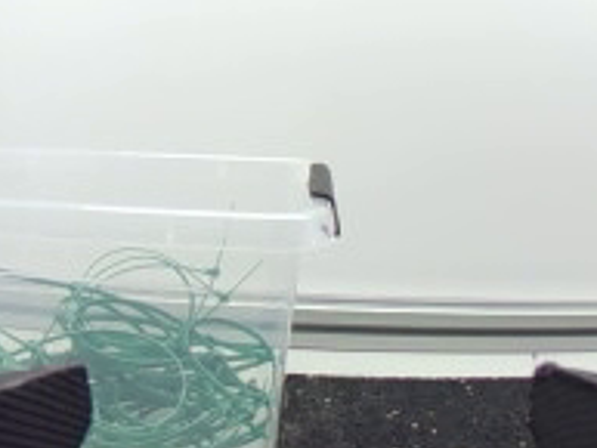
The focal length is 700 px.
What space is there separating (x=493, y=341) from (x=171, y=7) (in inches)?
16.15

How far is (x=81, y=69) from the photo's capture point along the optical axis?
1.963 ft

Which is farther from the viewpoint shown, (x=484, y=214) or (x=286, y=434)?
(x=484, y=214)

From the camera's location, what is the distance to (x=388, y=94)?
60.2 centimetres

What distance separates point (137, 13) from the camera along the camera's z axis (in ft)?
1.92

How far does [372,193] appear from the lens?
0.62 m

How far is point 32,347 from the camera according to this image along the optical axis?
0.34 metres

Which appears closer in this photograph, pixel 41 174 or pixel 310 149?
pixel 41 174

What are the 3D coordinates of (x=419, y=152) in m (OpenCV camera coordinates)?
(0.107, -0.063, 0.615)

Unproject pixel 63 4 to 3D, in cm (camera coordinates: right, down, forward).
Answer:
(-21.2, -19.6, 58.4)

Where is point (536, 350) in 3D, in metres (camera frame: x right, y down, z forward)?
(0.215, 0.116, 0.603)

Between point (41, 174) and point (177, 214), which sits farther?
point (41, 174)

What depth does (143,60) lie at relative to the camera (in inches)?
23.48

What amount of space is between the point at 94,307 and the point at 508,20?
0.44 m

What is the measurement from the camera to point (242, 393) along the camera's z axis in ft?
1.12

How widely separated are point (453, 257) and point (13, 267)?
0.42 metres

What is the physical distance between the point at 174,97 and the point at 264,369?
33.6cm

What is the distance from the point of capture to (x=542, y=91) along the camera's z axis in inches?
23.61

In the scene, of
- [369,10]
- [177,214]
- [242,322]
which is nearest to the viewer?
[177,214]

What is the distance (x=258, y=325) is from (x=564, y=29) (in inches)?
16.84

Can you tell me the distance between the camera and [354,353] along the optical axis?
0.60m

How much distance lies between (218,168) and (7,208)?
18.8 centimetres

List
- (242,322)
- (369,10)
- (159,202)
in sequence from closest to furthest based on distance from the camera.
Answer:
(242,322)
(159,202)
(369,10)
